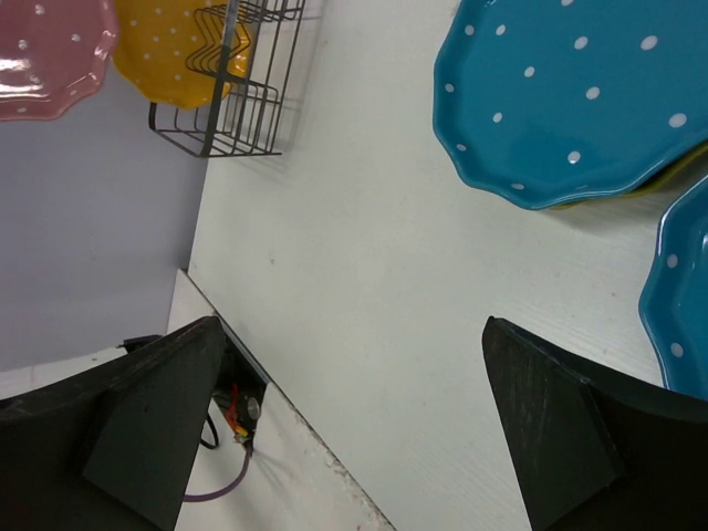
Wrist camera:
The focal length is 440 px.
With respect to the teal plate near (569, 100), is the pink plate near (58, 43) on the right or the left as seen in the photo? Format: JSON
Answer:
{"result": "left"}
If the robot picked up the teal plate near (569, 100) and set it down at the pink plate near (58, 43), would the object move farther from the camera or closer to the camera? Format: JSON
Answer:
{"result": "farther"}
